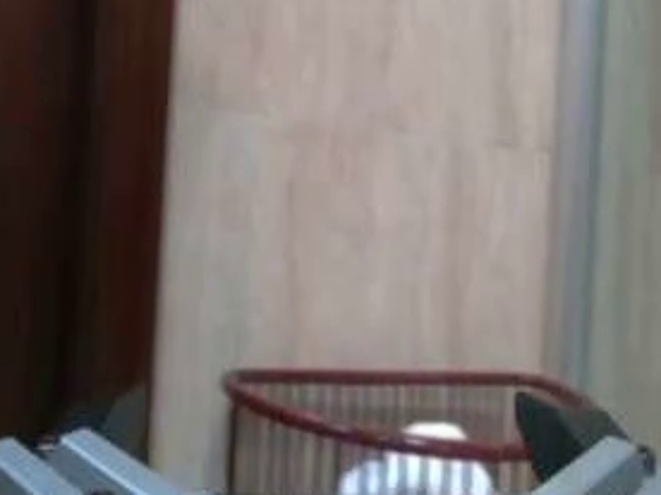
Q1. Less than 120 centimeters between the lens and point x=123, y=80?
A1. yes

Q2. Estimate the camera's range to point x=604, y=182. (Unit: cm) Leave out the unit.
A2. 94.5

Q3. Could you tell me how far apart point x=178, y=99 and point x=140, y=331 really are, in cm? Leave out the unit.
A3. 17.5

